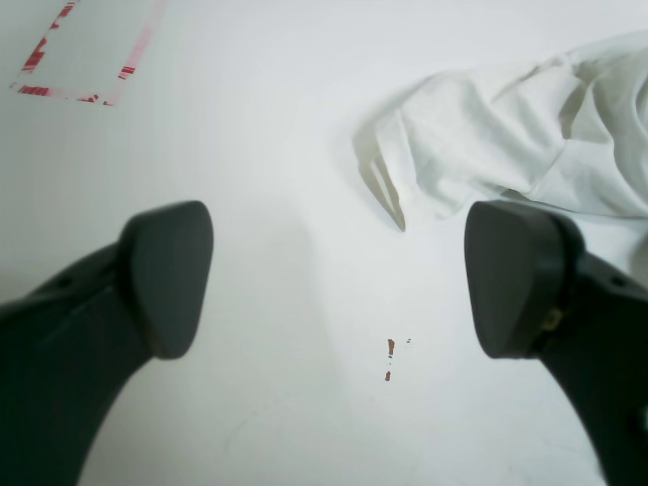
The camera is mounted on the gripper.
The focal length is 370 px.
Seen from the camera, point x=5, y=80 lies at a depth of 310 mm.
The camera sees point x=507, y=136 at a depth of 244 mm.
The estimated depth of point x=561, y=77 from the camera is 281 mm.
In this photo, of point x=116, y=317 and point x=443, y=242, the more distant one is point x=443, y=242.
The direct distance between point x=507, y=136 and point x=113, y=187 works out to 274 mm.
